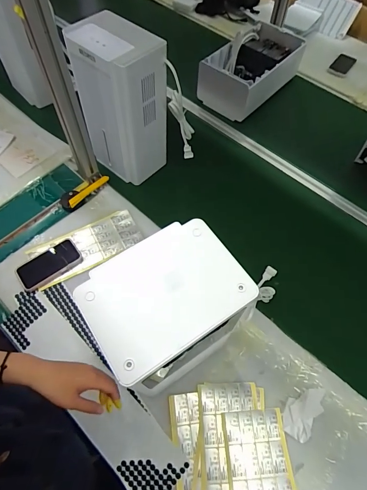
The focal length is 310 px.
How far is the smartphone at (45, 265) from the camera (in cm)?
76.9
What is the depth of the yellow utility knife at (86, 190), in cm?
87.1
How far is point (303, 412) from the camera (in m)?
0.621
